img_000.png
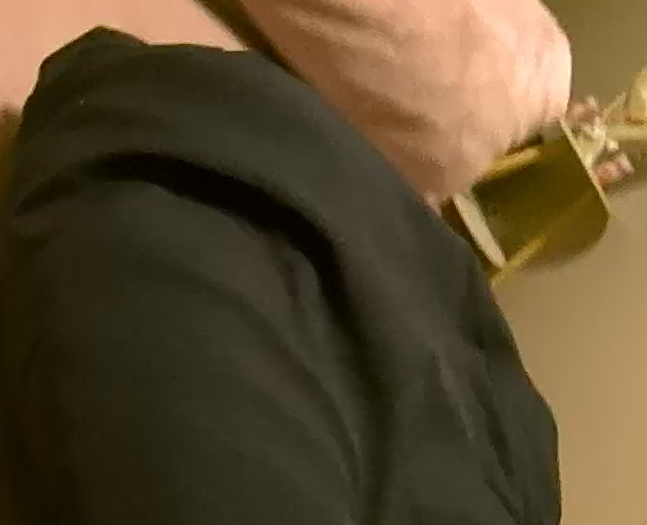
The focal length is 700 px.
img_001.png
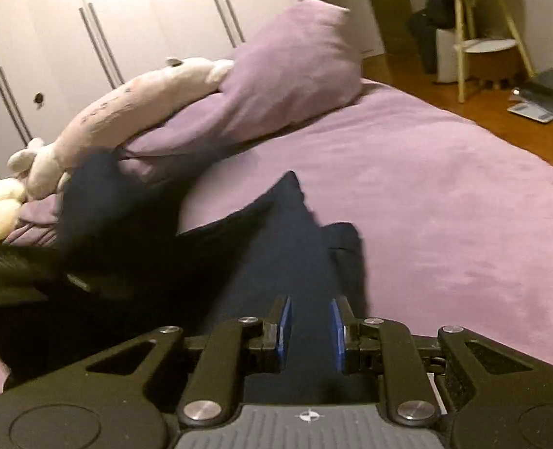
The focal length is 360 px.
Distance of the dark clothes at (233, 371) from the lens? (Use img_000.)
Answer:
Approx. 15.2 centimetres
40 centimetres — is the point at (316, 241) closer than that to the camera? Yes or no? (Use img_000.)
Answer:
Yes
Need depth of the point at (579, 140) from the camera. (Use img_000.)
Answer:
Approx. 207.0 centimetres
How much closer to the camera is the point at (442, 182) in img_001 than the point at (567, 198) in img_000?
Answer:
190.4 centimetres
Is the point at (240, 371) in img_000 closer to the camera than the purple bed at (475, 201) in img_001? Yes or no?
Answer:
Yes
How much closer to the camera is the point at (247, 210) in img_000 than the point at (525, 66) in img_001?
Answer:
137.9 centimetres
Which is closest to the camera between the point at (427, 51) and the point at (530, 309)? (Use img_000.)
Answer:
The point at (427, 51)
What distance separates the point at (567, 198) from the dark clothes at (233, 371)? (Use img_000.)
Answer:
Approx. 231.7 centimetres
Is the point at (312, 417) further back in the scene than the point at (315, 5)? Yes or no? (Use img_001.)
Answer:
No
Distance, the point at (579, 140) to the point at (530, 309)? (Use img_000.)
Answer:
Approx. 58.1 centimetres
